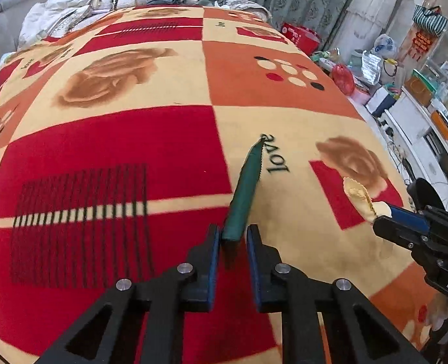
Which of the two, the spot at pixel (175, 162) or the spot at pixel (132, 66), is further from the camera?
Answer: the spot at pixel (132, 66)
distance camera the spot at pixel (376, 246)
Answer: 17.2 cm
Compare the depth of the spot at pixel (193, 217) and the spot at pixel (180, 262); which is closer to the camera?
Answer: the spot at pixel (180, 262)
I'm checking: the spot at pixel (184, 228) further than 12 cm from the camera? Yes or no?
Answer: yes
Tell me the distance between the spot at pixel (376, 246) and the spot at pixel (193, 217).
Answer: 20.4 cm
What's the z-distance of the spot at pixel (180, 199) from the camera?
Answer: 16.6 cm
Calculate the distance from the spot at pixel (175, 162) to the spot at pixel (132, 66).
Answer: 21.9 cm
